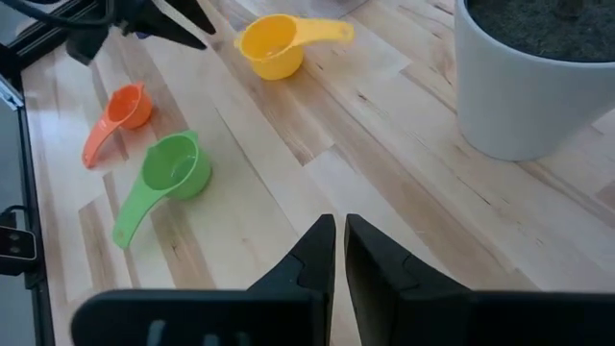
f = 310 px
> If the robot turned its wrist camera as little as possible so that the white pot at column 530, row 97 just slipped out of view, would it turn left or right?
Left.
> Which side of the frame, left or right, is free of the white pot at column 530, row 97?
Left.
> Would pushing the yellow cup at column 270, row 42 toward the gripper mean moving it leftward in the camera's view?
No.
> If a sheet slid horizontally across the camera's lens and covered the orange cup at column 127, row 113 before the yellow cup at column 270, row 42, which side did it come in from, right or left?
Left.
